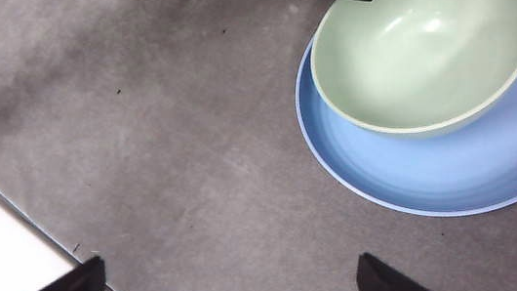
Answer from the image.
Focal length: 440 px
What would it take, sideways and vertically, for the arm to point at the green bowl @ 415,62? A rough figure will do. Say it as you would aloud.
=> Six inches to the right and one inch up
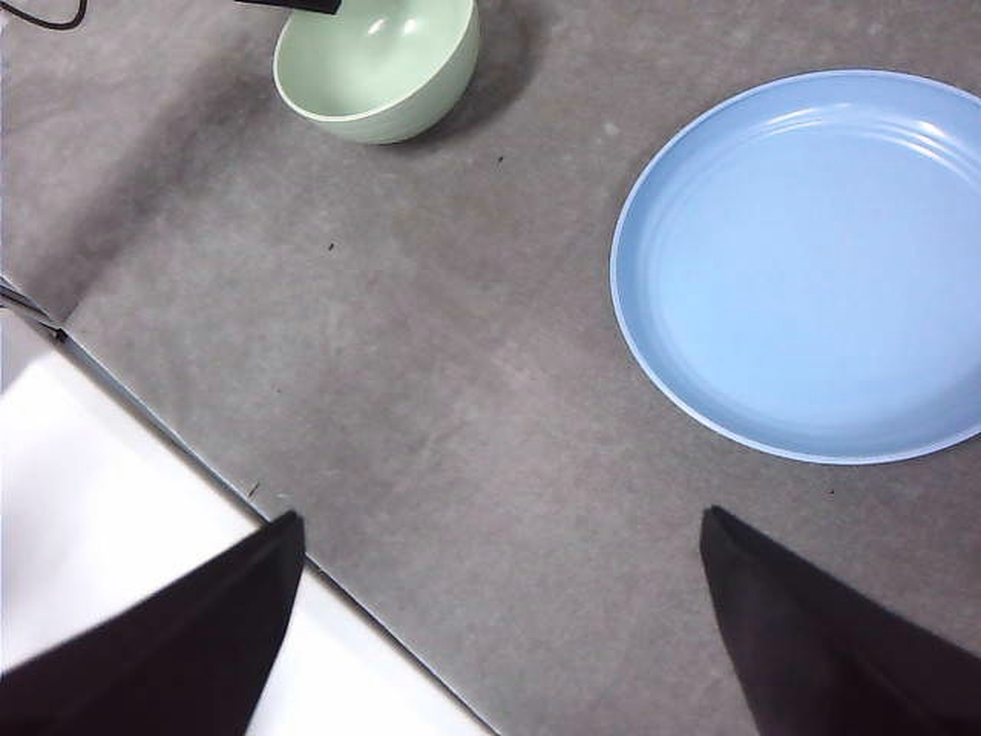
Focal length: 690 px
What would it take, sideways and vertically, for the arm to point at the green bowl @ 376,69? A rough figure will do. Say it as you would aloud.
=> Four inches to the left and four inches up
